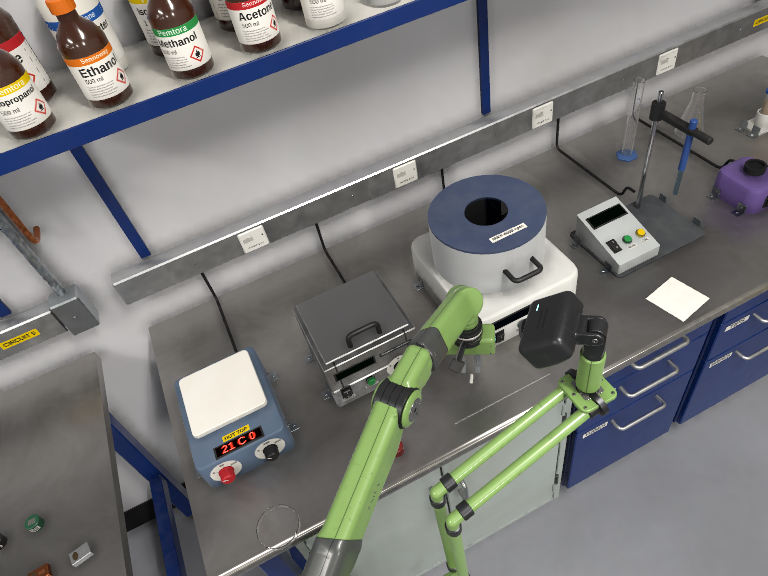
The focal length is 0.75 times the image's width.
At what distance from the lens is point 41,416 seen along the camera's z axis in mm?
1462

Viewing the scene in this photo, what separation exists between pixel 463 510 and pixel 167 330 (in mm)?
1092

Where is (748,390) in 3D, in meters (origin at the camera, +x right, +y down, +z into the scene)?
(1.351, 0.380, 2.157)

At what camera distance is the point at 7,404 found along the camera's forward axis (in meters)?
1.507

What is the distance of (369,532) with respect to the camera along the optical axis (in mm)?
1448

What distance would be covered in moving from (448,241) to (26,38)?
90.9cm

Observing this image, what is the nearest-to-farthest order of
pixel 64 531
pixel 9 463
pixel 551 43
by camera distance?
pixel 64 531
pixel 9 463
pixel 551 43

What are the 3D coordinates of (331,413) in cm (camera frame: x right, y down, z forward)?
(-12.0, 28.7, 133.1)

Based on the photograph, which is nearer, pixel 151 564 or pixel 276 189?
pixel 276 189

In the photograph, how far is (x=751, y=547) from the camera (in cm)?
181.2

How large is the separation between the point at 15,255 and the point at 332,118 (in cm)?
80.6

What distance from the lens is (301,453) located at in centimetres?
127.6

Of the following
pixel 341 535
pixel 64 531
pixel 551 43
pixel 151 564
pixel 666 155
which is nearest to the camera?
pixel 341 535

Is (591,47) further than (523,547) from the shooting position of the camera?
No

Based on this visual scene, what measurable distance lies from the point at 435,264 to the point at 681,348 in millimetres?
727

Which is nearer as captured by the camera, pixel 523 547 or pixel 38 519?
pixel 38 519

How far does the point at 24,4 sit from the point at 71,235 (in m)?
0.504

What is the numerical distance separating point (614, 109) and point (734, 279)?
29.28 inches

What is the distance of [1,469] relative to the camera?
4.511 ft

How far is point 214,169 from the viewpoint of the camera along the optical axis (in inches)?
55.54

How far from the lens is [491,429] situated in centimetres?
124.1

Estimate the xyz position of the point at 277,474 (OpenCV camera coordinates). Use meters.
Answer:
(-0.229, 0.401, 1.251)

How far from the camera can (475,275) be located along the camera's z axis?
51.63 inches
